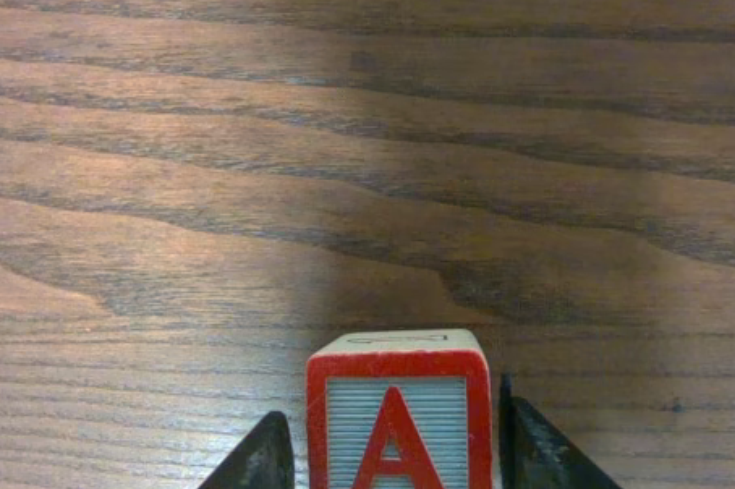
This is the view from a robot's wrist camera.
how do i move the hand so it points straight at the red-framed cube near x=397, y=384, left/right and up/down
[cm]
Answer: 0.2 right / 1.8 up
